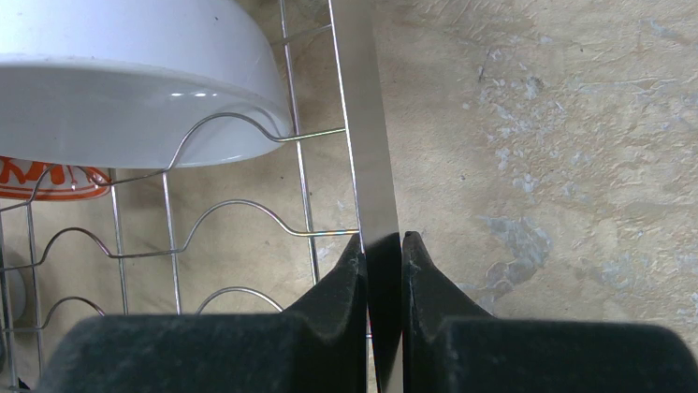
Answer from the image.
<question>How far to the left or right of where the gripper is pointing is the smooth white bowl at (x=126, y=50)?</question>
<answer>It comes to 6.4 cm left.</answer>
<question>how far ahead along the gripper direction is the smooth white bowl at (x=126, y=50)</question>
<answer>1.0 cm along the approach axis.</answer>
